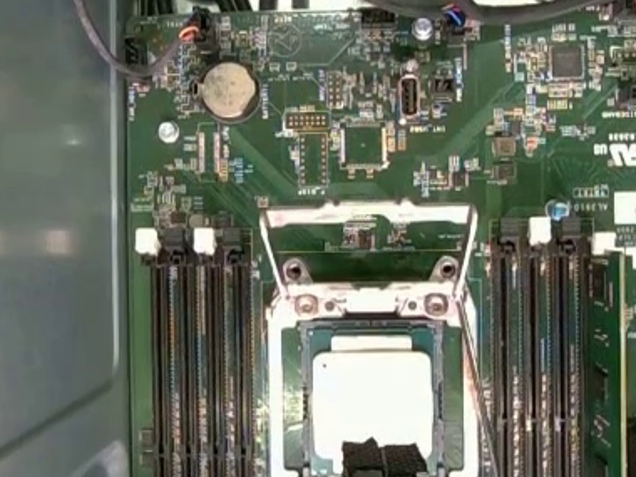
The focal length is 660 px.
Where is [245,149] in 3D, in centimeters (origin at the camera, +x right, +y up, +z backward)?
(-2.7, 3.3, -24.5)

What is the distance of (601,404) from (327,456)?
0.10m

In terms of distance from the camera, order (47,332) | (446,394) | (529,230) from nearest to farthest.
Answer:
(47,332)
(529,230)
(446,394)

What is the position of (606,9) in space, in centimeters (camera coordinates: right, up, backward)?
(10.4, 8.3, -23.2)

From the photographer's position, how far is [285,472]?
0.25 meters

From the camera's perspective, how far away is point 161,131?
24.7cm

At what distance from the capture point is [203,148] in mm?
247

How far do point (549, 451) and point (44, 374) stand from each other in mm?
172

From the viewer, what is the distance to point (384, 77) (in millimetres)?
240

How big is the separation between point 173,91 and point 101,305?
82 mm

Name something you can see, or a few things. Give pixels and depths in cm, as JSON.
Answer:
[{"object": "seemingly raised cpu cover", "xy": [372, 223], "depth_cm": 24.0}]

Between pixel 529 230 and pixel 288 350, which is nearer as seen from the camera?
pixel 529 230

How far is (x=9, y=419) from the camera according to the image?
17.6 centimetres

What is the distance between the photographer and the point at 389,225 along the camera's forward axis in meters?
0.24

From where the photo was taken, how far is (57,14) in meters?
0.20

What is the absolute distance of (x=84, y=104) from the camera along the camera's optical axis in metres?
0.22

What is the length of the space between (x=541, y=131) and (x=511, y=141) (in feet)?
0.04

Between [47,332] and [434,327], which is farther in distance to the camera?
[434,327]
